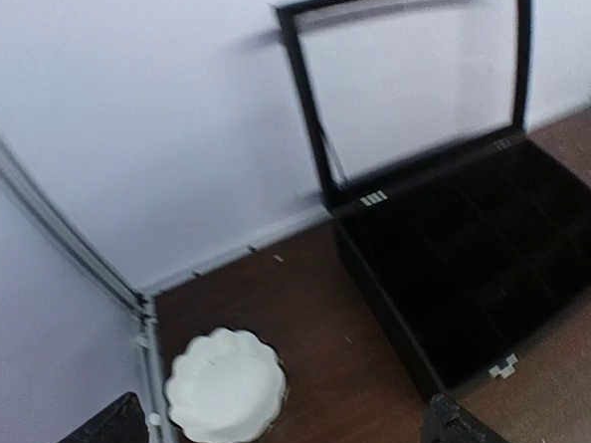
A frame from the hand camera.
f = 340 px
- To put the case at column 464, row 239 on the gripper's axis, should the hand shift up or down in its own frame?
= down
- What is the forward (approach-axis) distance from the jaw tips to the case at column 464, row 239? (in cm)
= 27.1
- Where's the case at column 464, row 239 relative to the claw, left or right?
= right
